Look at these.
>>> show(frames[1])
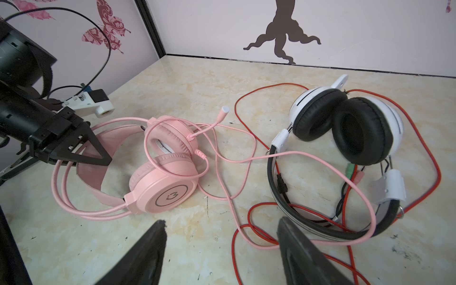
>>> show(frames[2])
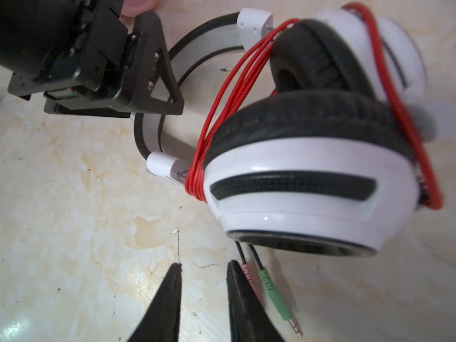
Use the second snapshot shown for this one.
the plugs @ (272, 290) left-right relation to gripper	Right
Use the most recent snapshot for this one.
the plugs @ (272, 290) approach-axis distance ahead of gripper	0.027 metres
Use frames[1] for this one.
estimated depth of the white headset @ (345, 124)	0.272 metres
